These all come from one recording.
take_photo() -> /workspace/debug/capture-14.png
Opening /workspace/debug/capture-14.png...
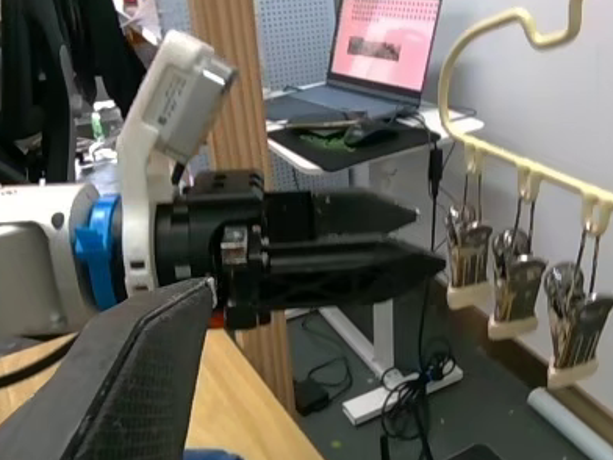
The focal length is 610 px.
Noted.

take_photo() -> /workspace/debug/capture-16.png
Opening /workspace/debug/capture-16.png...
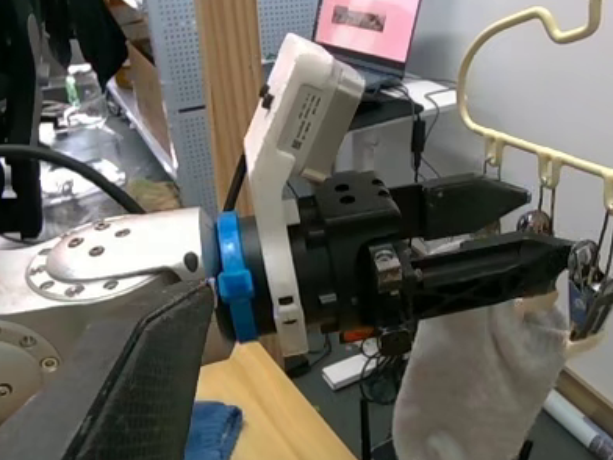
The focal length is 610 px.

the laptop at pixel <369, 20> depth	134 centimeters
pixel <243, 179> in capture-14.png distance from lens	25 centimeters
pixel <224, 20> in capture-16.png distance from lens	48 centimeters
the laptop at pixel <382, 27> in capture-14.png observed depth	135 centimeters
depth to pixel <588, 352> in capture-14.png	26 centimeters
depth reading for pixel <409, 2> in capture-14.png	129 centimeters
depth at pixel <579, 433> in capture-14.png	116 centimeters
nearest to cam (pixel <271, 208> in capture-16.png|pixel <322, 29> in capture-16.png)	pixel <271, 208> in capture-16.png
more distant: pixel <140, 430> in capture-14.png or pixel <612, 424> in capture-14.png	pixel <612, 424> in capture-14.png
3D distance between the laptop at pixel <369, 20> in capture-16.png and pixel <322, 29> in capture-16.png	16 centimeters
